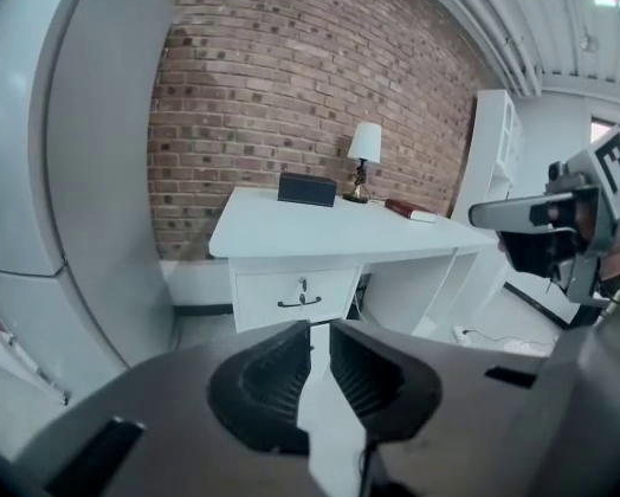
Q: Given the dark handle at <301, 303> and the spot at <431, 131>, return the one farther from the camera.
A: spot at <431, 131>
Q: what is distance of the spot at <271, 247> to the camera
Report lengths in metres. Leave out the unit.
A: 0.299
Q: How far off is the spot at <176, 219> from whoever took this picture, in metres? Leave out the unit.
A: 0.728
